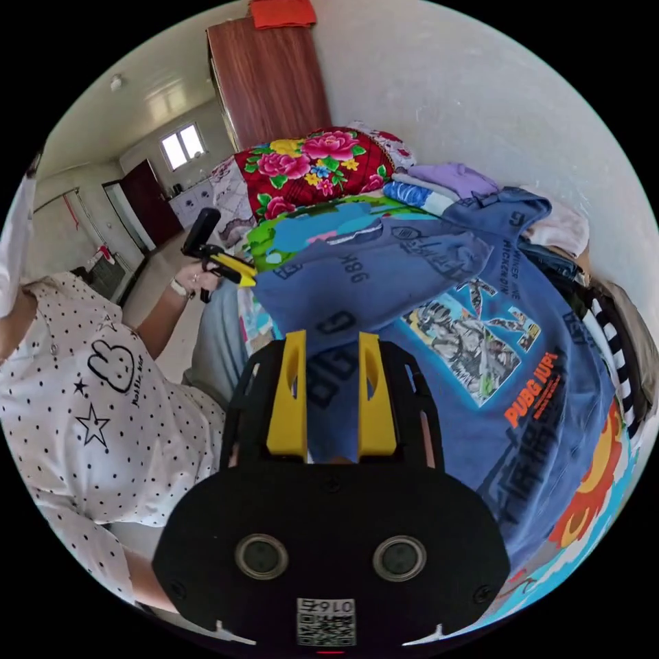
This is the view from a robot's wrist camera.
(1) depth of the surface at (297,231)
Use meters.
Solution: It's about 0.516m away.
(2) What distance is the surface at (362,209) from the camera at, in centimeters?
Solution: Looks like 55.7cm.
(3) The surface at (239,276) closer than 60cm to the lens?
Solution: yes
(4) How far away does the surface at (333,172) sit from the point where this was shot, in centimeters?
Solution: That's 58.9cm.
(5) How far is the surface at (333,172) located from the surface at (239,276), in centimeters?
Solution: It comes to 60.0cm.
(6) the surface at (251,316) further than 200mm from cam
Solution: yes
